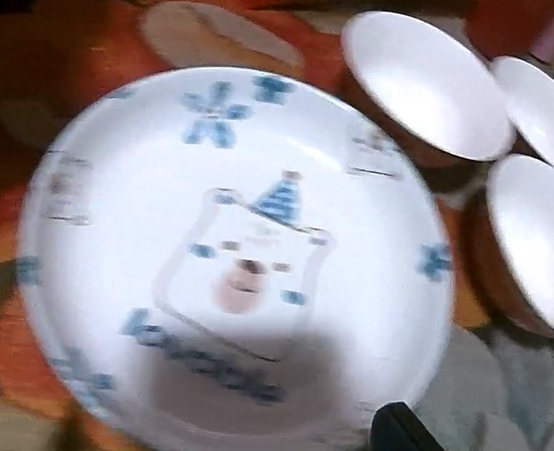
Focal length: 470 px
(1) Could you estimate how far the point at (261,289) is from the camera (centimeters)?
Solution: 21cm
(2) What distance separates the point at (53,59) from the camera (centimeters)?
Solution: 25cm
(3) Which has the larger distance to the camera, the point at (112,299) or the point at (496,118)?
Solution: The point at (496,118)
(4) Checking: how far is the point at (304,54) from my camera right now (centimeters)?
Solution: 31cm
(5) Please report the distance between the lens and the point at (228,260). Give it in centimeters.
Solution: 21cm
